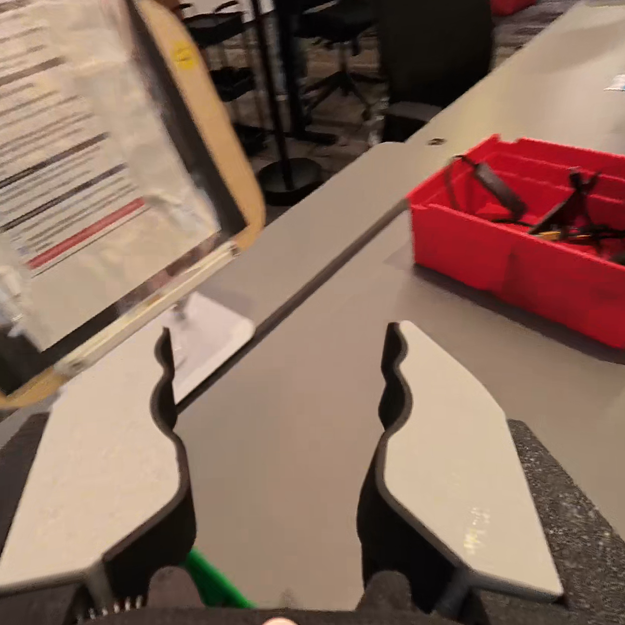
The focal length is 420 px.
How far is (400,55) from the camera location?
53.57 inches

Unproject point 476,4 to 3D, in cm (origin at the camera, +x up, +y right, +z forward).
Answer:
(95.1, 50.5, 145.5)

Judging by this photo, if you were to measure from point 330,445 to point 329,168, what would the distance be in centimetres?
223.6

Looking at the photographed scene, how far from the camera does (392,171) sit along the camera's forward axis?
32.50 inches

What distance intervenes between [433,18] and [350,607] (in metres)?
1.579

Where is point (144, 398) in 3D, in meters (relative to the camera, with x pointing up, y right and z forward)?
(-0.020, -0.038, 0.089)

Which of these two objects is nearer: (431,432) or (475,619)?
(475,619)

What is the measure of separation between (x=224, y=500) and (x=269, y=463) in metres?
0.056

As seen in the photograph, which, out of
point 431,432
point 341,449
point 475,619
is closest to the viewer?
point 475,619

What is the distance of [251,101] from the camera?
11.469 ft

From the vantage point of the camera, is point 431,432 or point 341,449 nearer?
point 431,432

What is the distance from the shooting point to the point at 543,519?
0.068 metres

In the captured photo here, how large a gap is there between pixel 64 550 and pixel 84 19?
0.416 meters

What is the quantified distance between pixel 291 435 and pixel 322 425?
0.113 ft

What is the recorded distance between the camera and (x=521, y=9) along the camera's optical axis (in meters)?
4.215

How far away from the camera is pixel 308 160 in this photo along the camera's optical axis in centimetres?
237.3

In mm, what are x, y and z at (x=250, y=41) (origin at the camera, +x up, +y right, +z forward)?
(2749, -661, 4588)

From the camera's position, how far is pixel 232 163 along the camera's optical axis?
1.493ft

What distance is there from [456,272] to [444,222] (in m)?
0.073

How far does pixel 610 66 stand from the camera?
113.3cm

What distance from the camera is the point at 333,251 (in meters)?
0.661

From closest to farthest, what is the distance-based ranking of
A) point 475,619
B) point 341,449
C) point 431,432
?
1. point 475,619
2. point 431,432
3. point 341,449
